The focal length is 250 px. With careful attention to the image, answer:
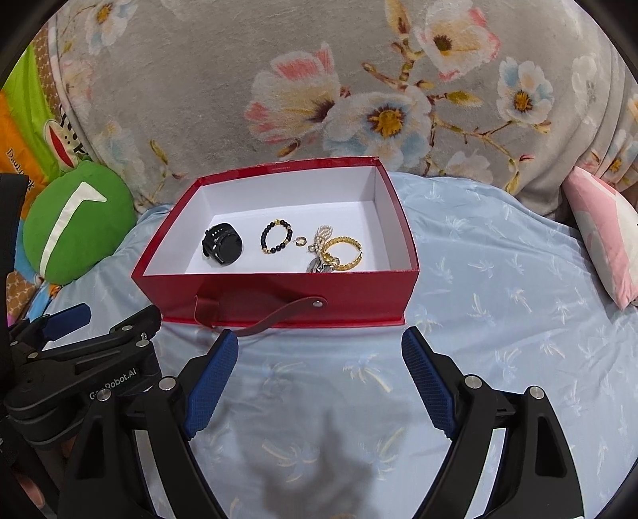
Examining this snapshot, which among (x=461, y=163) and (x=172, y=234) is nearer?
(x=172, y=234)

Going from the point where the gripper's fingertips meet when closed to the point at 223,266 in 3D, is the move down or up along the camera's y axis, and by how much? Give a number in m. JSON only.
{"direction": "up", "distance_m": 0.040}

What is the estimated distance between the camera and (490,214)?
1.274ft

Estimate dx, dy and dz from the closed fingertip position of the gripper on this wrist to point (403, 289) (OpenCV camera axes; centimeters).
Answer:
(7.9, -1.6, 10.0)

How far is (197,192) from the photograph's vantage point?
1.298 ft

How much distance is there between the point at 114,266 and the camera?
395 mm

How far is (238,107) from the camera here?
364 mm

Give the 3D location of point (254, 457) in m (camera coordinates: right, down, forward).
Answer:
(-0.061, 0.173, 0.172)

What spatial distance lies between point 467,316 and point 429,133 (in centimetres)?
35.4

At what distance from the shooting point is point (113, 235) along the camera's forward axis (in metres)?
0.45

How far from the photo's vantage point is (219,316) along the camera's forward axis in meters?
0.28

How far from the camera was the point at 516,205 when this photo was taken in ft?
1.31

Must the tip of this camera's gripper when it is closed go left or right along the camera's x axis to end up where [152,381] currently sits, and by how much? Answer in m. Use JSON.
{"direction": "left", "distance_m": 0.078}

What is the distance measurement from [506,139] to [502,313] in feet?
1.23

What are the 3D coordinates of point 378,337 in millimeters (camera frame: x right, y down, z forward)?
(65, 77, 264)

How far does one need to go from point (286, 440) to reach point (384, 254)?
26.8 cm

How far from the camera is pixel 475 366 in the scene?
220 mm

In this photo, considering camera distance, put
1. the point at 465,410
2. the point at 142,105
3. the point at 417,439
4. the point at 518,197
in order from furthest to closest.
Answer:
1. the point at 518,197
2. the point at 142,105
3. the point at 417,439
4. the point at 465,410

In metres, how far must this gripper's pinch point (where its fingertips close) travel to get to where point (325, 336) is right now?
0.15

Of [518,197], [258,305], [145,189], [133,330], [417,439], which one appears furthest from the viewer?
[145,189]

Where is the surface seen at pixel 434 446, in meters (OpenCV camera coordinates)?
(0.105, 0.164, 0.166)

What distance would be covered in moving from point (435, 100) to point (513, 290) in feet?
1.16

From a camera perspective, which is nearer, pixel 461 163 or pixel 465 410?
pixel 465 410

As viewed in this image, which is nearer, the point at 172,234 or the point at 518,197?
the point at 172,234

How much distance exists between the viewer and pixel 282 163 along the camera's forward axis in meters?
0.38

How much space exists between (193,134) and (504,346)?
62.7cm

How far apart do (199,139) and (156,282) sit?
32.9cm
